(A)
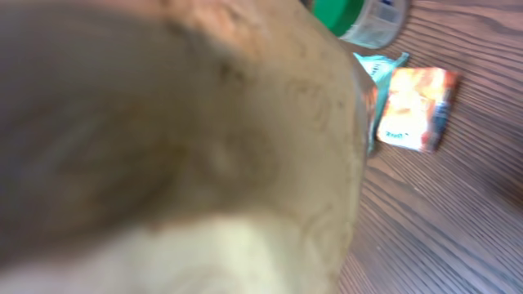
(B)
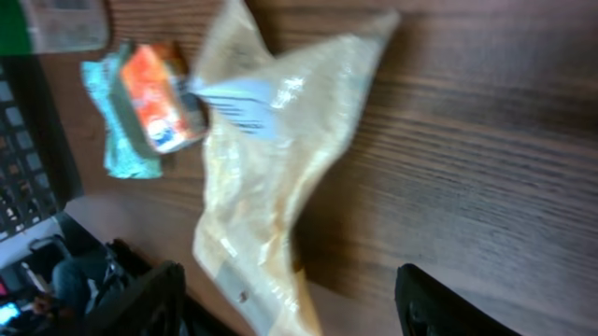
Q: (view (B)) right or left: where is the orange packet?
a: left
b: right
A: a
